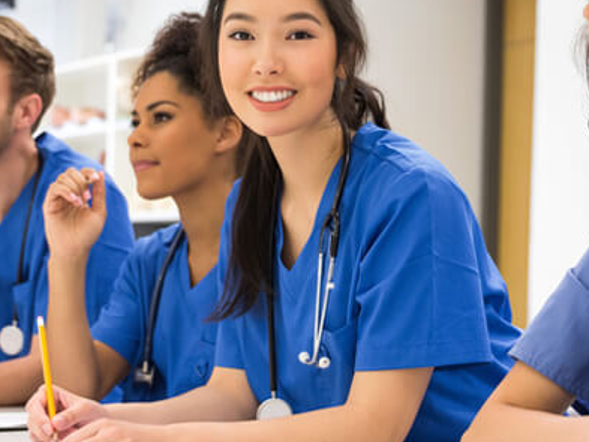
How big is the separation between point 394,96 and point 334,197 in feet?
14.9

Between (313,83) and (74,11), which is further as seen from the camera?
(74,11)

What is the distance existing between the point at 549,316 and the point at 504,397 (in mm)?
116

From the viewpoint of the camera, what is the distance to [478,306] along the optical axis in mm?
1804

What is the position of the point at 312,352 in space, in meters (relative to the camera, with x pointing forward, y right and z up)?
(1.93, 0.03, -0.19)

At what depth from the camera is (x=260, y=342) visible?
2.06 metres

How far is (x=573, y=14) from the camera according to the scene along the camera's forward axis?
535 cm

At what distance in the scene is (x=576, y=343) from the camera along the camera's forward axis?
1.62 metres

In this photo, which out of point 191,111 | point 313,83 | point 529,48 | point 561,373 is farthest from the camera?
point 529,48

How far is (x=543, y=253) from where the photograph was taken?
5.49 m

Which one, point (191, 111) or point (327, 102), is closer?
point (327, 102)

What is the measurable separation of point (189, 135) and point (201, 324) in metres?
0.39

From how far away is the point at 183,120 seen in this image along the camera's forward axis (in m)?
2.58

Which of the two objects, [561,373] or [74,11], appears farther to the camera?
[74,11]

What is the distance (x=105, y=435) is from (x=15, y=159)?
1.43 metres

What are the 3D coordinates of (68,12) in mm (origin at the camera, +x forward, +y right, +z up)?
(7657, -1307, 1205)

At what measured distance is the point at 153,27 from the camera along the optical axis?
7.42m

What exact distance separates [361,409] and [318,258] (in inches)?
12.0

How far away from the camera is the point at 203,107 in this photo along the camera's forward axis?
2.59 metres

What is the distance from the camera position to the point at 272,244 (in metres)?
2.05

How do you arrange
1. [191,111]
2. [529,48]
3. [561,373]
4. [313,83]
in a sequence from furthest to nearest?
[529,48], [191,111], [313,83], [561,373]

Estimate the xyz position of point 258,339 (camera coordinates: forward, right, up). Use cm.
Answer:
(206, -6, -18)

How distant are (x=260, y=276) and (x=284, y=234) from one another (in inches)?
3.3
